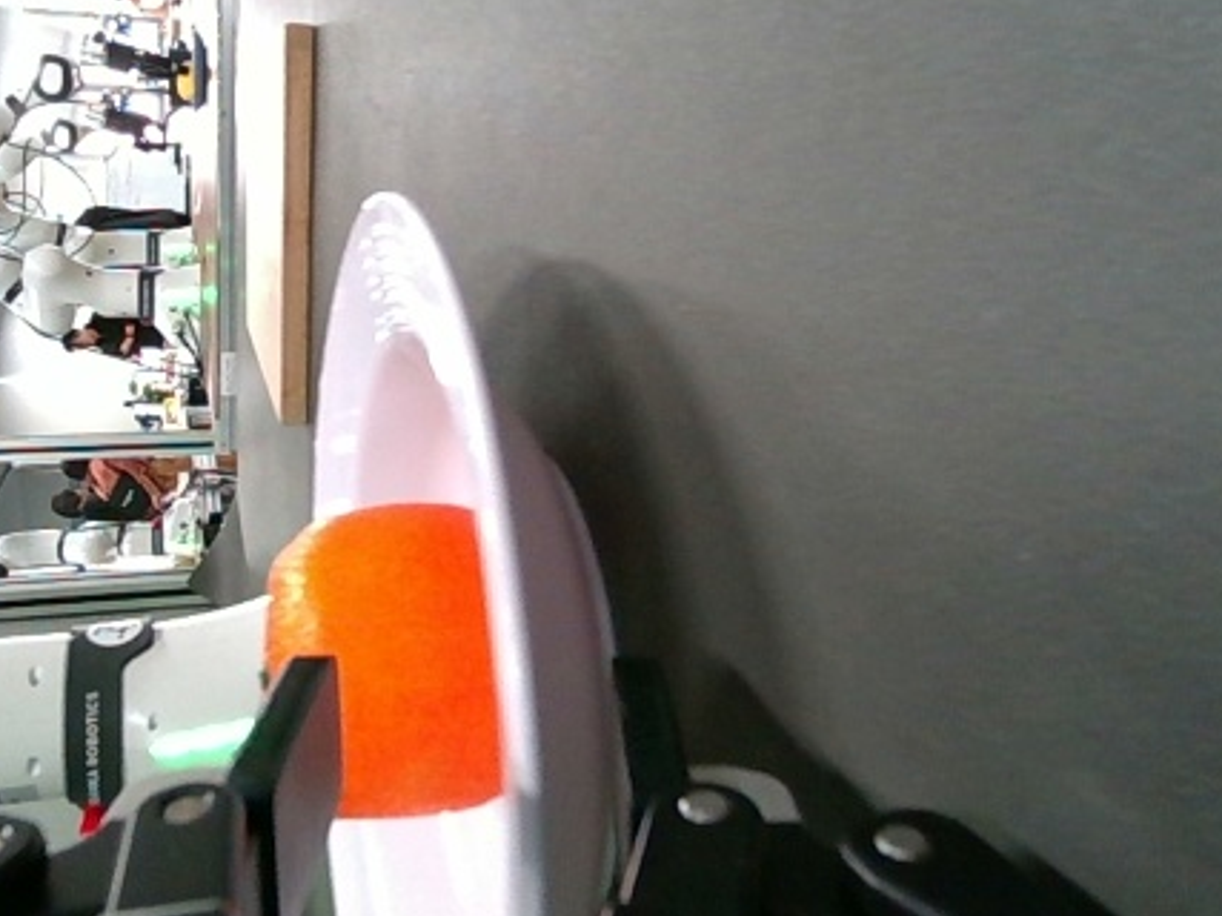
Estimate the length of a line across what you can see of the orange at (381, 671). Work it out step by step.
Physical size ≈ 5.5 cm
Edges: (361, 511), (401, 818)
Size in pixels = √((401 − 361)² + (818 − 511)²) = 310 px
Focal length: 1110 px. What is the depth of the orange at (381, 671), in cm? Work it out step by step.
Distance from the camera = focal length × physical size ÷ size in pixels = 1110 × 5.5 ÷ 310 = 19.7 cm
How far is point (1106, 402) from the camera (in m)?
0.098
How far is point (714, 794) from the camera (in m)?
0.117
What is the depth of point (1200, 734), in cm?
8.9
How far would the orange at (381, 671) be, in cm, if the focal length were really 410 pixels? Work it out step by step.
Distance from the camera = focal length × physical size ÷ size in pixels = 410 × 5.5 ÷ 310 = 7.3 cm
